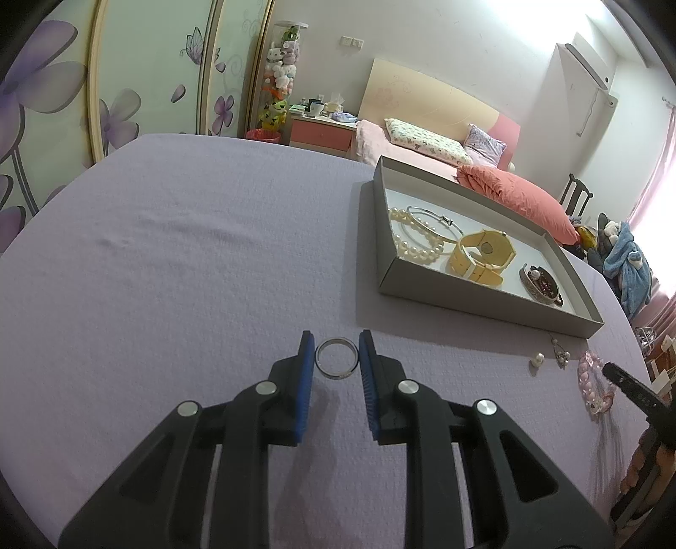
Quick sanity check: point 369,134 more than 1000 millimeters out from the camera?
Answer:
yes
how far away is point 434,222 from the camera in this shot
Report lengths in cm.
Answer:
roughly 28.4 centimeters
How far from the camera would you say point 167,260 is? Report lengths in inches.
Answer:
roughly 6.2 inches
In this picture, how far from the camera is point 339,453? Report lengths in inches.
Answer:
roughly 4.2 inches
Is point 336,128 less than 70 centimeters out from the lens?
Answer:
no
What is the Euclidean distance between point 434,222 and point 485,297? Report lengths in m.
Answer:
roughly 0.134 meters
